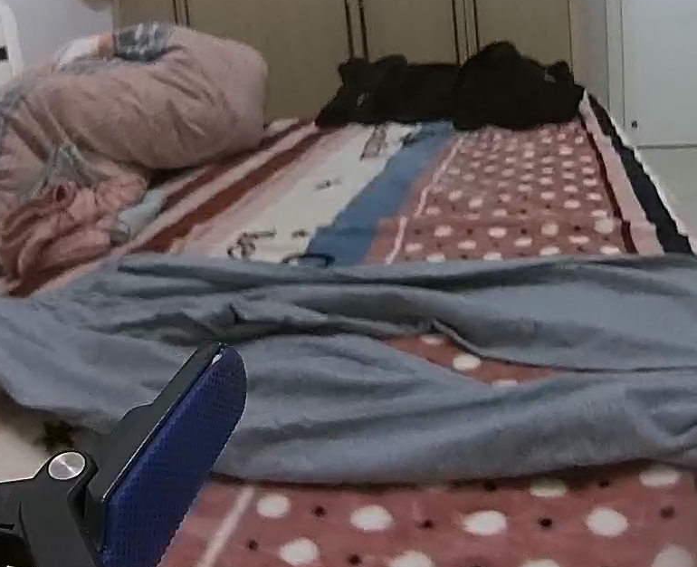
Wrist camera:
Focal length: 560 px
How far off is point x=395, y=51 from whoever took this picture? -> 208.7 centimeters.
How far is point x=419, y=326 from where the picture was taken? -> 43.6 centimeters.
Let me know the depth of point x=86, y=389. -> 39.5 centimeters.
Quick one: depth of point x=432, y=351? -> 41.4 centimeters.
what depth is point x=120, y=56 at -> 113.4 centimeters.
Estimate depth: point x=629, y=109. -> 243.7 centimeters.
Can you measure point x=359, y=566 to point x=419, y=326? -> 21.8 centimeters.
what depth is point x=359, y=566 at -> 25.5 centimeters.
